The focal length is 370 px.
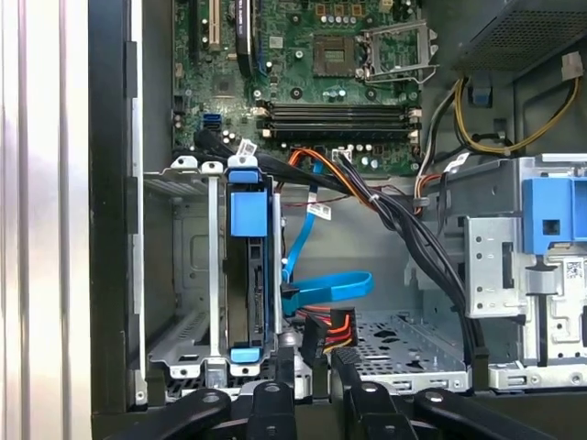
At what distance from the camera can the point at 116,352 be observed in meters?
0.19

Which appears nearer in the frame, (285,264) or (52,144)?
(285,264)

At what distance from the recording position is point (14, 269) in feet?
1.17

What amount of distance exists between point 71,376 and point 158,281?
160 mm

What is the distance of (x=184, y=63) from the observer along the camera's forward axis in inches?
13.88

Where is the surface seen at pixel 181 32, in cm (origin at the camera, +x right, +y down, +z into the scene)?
(-10.8, -18.9, 35.3)

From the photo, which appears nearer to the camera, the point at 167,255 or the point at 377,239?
the point at 167,255

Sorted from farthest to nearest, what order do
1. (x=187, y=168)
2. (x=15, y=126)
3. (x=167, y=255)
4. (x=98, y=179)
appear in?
(x=15, y=126), (x=167, y=255), (x=187, y=168), (x=98, y=179)

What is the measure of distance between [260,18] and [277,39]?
2.6cm

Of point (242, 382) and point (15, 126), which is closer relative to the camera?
point (242, 382)

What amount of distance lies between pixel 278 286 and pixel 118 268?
0.301 ft

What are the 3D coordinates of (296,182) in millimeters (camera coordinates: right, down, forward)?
(4, -36, 307)

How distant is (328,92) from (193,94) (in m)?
0.13

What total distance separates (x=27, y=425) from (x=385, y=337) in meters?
0.36

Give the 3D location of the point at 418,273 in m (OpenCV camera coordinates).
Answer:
(0.112, 0.043, 0.322)

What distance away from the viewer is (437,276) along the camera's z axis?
0.26 meters

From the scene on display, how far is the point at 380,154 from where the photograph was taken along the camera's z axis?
0.36 m

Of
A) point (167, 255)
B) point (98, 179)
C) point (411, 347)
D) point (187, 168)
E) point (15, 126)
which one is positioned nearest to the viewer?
point (98, 179)

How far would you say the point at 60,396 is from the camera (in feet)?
1.17

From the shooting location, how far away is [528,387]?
0.21 m

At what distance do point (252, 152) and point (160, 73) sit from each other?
0.11 meters

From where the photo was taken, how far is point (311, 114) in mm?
353

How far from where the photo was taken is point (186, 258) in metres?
0.36
